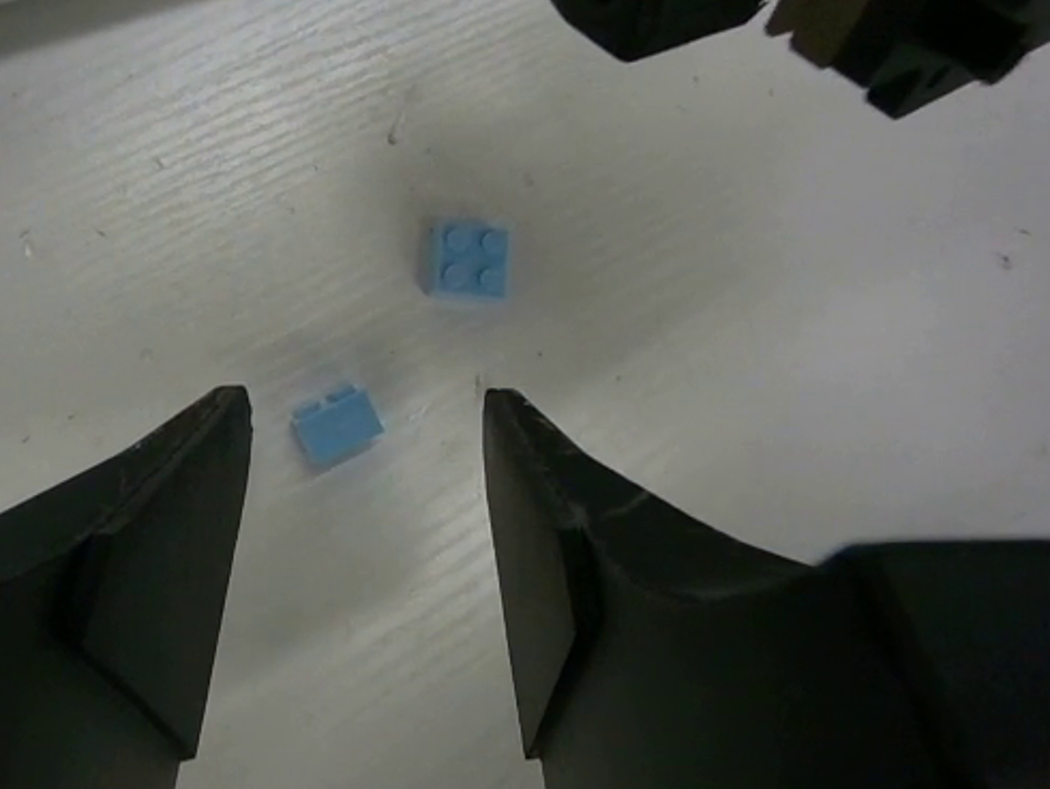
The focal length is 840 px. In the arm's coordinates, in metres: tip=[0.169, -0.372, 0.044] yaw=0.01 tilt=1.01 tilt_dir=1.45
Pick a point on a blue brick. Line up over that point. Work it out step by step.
Blue brick: pixel (335, 425)
Spot straight below the gripper: (351, 406)
Gap right in the image ≈ -0.003 m
Gap up in the image ≈ -0.004 m
Image right, in the arm's axes = (cos(yaw), sin(yaw)) = (cos(0.01), sin(0.01)) = (1.000, 0.010)
Image up, in the arm's axes = (-sin(yaw), cos(yaw)) = (-0.010, 1.000)
Move = gap right × image right + gap up × image up = -0.003 × (1.000, 0.010) + (-0.004) × (-0.010, 1.000) = (-0.003, -0.004) m
Goal = tip + move = (0.169, -0.372) + (-0.003, -0.004) = (0.166, -0.376) m
Distance to move = √((-0.003)² + (-0.004)²) = 0.005 m
Lined up to begin with (within 0.02 m)? 0.005 < 0.02, so yes
